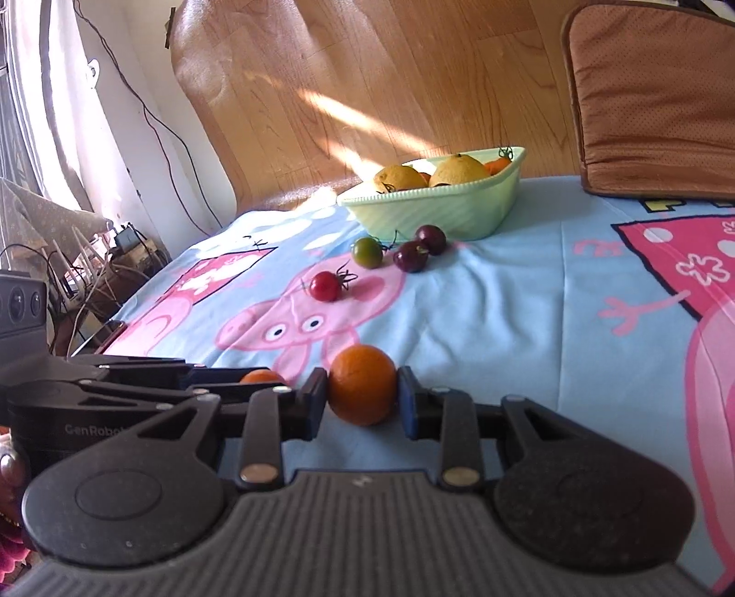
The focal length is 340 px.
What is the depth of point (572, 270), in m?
0.20
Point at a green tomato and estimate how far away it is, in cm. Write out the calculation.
Position in the image: (366, 249)
Endpoints: (351, 252), (382, 252)
Span in the image = 382 - 351 = 31 px
True span ≈ 2.7 cm
Distance from the camera = focal length × true span / span in the image = 340 × 2.7 / 31 = 29.6 cm
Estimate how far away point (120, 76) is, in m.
0.57
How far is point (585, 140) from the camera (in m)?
0.35
